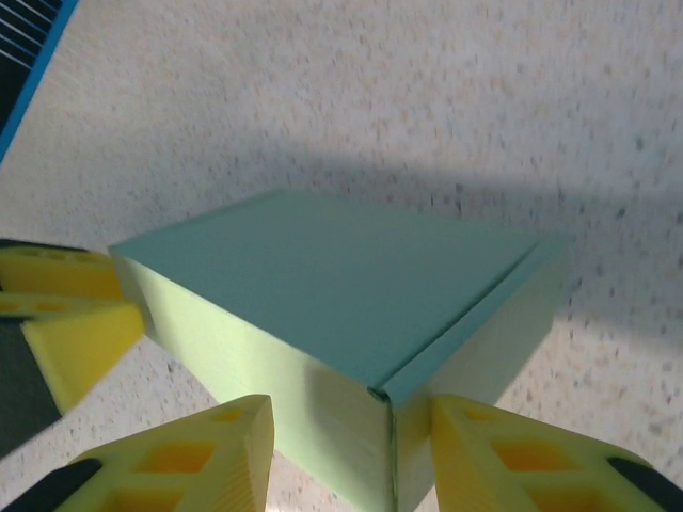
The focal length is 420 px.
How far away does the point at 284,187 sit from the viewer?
0.276 meters

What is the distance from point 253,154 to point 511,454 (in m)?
0.270

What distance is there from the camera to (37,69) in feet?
1.909

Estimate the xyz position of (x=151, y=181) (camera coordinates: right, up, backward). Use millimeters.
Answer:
(-165, 67, -357)

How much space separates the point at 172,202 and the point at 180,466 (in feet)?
0.965

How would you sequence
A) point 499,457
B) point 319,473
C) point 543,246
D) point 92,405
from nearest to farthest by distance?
1. point 499,457
2. point 319,473
3. point 543,246
4. point 92,405

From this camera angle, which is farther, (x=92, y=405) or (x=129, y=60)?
(x=129, y=60)

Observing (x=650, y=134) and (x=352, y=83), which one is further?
(x=352, y=83)

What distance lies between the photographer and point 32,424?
13.3 cm

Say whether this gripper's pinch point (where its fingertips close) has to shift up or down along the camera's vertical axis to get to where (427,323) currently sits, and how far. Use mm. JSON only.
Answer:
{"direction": "up", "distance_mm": 19}

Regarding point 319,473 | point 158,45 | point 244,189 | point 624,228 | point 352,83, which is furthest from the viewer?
point 158,45

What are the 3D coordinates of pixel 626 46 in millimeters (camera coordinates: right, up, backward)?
(132, 99, -192)

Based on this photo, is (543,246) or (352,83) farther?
(352,83)

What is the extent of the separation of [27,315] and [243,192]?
177 millimetres

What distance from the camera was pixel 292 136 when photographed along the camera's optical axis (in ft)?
0.934

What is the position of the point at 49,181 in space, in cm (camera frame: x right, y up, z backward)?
(-32.4, 8.7, -45.6)

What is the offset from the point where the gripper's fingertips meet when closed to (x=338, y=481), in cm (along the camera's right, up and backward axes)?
(-0.2, -2.1, -1.1)

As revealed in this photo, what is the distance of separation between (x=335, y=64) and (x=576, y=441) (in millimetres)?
273

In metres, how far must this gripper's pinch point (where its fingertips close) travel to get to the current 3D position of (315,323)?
0.024

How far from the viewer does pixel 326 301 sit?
0.115 m

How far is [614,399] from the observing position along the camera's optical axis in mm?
160

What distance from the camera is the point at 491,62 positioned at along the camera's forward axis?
0.737 feet

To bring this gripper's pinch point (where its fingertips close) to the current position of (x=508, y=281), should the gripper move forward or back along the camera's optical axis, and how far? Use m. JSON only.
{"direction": "forward", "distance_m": 0.027}

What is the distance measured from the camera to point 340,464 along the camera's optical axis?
0.100m

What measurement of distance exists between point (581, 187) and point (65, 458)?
1.284ft

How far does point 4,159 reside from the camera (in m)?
0.540

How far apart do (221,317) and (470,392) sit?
7.2 cm
